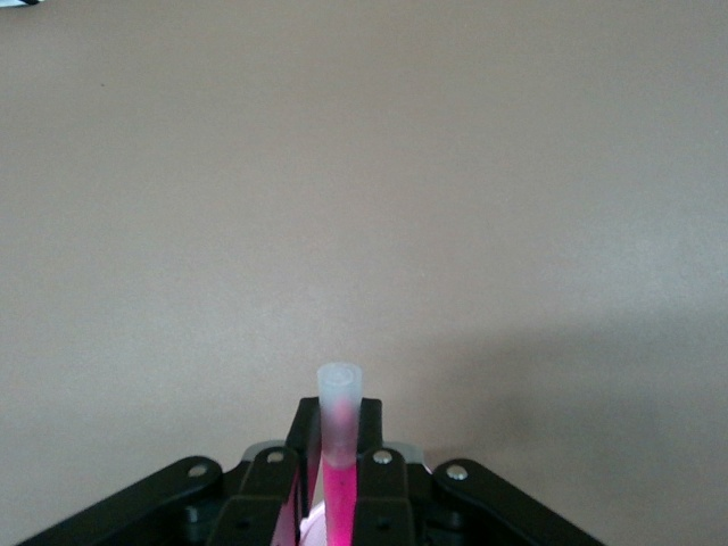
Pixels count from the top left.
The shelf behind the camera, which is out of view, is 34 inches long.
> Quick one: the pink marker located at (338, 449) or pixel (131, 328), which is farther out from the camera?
Pixel (131, 328).
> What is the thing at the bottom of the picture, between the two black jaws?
It is a bright pink tube-shaped object, like a marker, with a translucent whitish end.
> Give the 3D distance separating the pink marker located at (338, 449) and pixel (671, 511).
0.264 metres.
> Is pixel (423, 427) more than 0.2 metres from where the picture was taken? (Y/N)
Y.
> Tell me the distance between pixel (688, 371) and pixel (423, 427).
0.185 metres.
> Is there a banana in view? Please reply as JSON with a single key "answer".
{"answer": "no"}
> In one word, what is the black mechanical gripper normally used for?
Gripping
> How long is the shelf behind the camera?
34 inches long
